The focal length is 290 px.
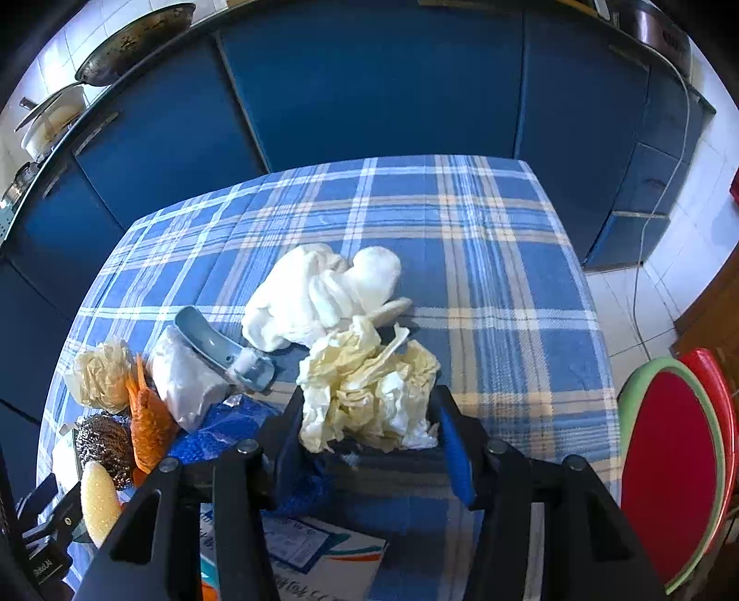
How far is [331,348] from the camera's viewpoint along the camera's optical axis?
0.098m

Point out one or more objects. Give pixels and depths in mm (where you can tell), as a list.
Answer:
- white cloth (319, 291): 120 mm
- red stool (670, 466)
- crumpled cream paper (369, 396): 95 mm
- grey-blue plastic handle (216, 342): 154 mm
- white bag (184, 379): 113 mm

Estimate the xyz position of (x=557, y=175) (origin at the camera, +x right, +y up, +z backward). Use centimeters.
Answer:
(41.0, 31.7, -46.0)

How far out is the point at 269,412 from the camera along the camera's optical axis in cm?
11.6

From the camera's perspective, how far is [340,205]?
0.694 feet

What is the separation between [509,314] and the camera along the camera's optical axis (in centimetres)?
14.0

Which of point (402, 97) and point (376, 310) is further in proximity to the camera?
point (402, 97)

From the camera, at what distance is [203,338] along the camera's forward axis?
15.0cm

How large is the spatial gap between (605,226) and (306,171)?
830 millimetres

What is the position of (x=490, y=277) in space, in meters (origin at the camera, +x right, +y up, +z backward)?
(0.070, 0.025, -0.154)

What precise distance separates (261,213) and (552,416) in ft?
0.852

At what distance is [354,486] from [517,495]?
0.079 meters

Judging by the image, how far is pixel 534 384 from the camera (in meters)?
0.119

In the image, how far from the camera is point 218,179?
0.411m

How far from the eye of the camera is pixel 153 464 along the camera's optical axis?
3.68 inches

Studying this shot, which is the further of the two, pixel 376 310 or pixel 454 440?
pixel 376 310

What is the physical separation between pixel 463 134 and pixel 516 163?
0.248m

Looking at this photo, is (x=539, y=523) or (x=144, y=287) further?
(x=144, y=287)
